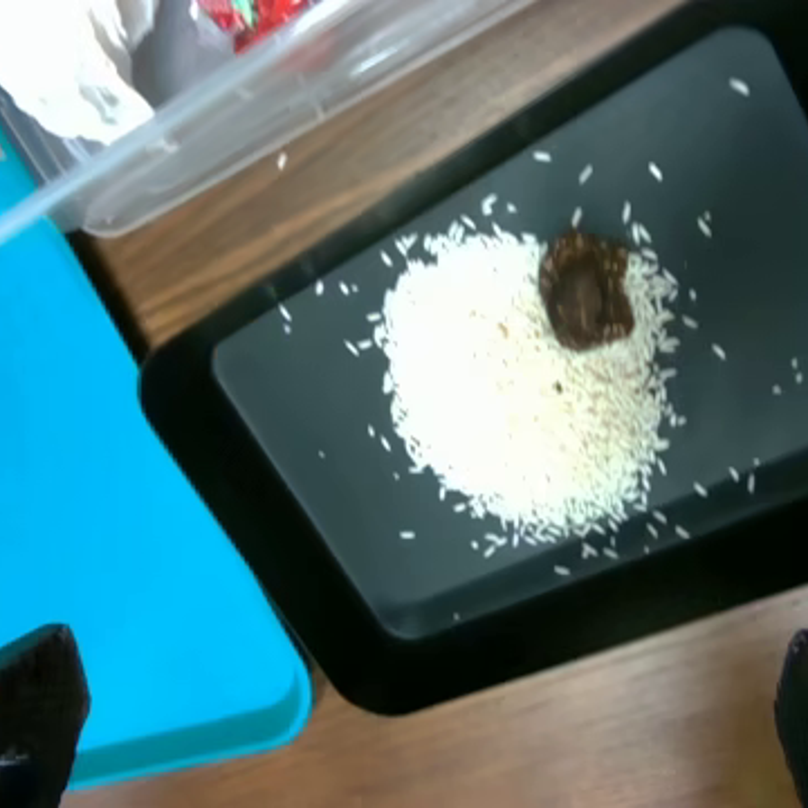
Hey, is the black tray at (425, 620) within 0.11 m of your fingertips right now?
no
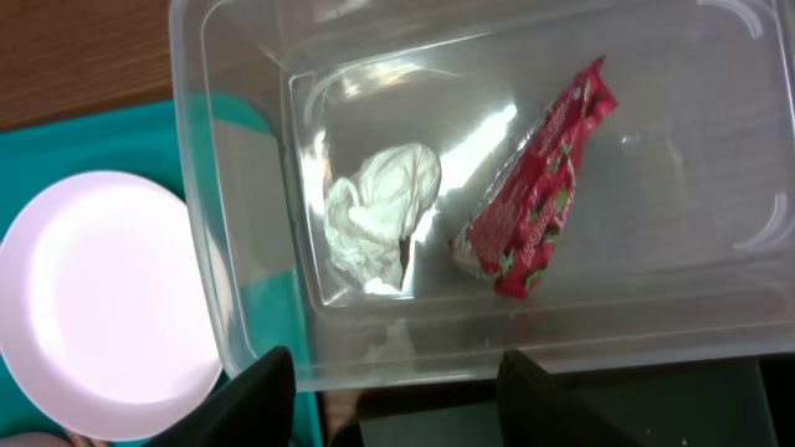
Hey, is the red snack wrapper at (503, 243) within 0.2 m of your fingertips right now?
yes
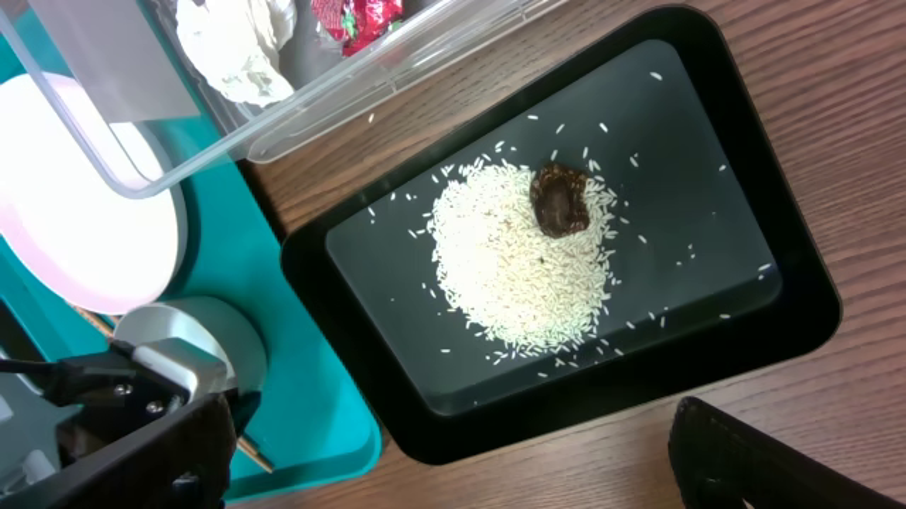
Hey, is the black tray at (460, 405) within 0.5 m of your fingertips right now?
yes
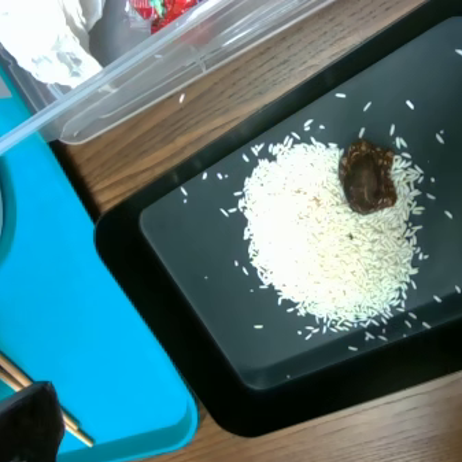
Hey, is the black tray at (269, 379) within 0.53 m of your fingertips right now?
yes
